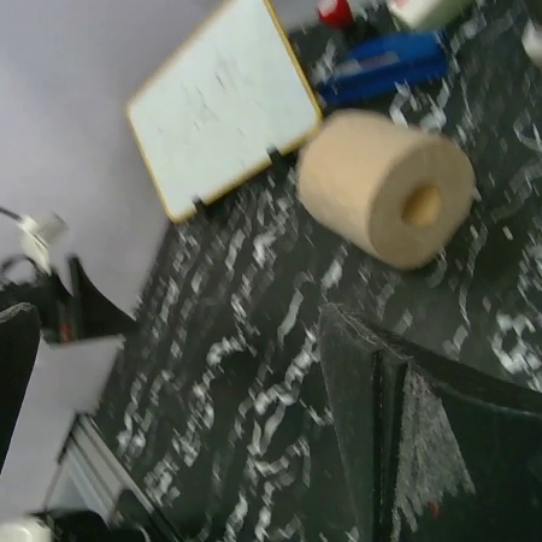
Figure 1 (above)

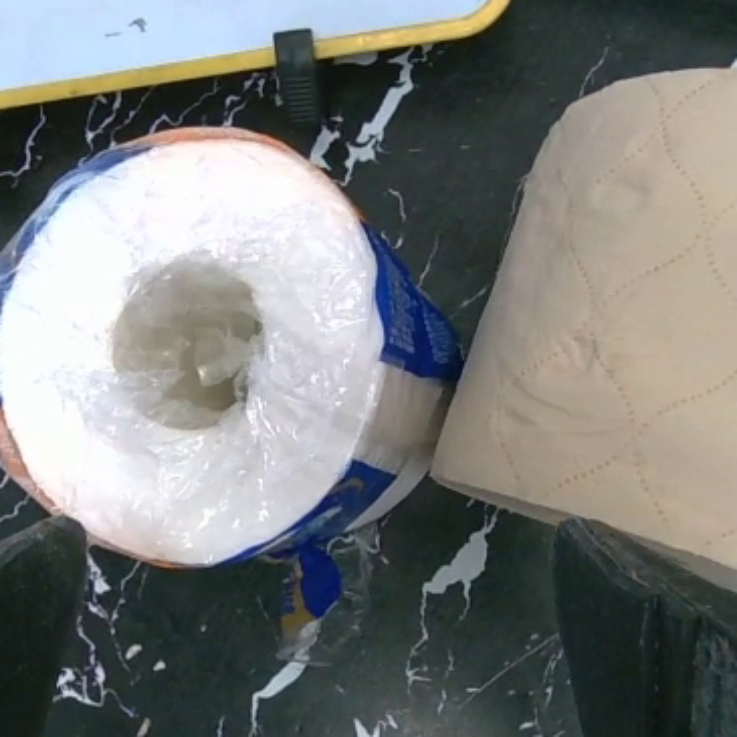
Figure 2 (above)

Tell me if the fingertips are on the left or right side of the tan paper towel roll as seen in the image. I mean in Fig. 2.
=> left
